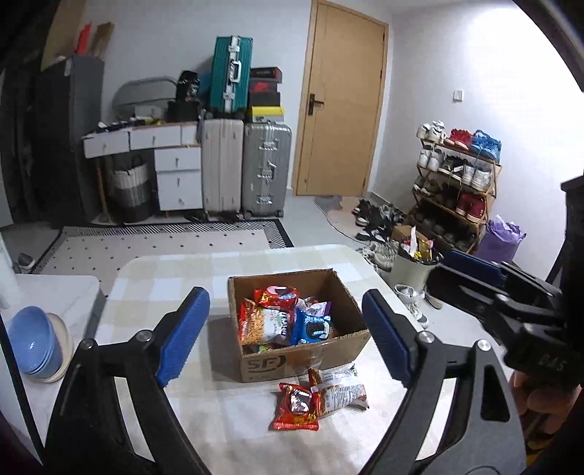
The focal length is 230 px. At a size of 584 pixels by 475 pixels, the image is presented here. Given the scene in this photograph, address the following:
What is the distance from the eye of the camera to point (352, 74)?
1909mm

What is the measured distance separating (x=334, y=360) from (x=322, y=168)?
86.88 inches

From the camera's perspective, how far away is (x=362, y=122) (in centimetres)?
219.8

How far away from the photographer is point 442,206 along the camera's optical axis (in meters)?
1.37

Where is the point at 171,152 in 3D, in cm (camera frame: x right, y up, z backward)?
(-83.6, 55.1, -138.9)

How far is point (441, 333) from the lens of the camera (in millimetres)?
872

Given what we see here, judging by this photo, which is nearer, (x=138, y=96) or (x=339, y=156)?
(x=138, y=96)

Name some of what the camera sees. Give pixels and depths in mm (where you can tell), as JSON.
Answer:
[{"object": "red snack pack", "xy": [297, 406], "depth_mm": 266}, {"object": "shoe rack", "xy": [456, 183]}, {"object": "table", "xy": [189, 266], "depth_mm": 539}, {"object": "cardboard box", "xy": [302, 361], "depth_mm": 300}, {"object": "blue cookie pack", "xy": [312, 327], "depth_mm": 338}, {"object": "white pack", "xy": [341, 392], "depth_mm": 272}]

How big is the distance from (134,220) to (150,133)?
70.8cm

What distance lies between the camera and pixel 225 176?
1.60 meters

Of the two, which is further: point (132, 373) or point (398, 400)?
point (398, 400)

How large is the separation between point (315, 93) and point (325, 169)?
81.9cm

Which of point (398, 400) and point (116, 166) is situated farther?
point (116, 166)

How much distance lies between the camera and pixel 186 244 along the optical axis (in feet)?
4.61

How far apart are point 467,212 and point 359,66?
183.3cm

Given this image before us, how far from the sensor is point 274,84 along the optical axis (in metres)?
1.53

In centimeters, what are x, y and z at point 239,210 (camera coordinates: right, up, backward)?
(-39.5, 15.2, -179.6)

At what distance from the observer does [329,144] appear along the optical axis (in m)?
2.22
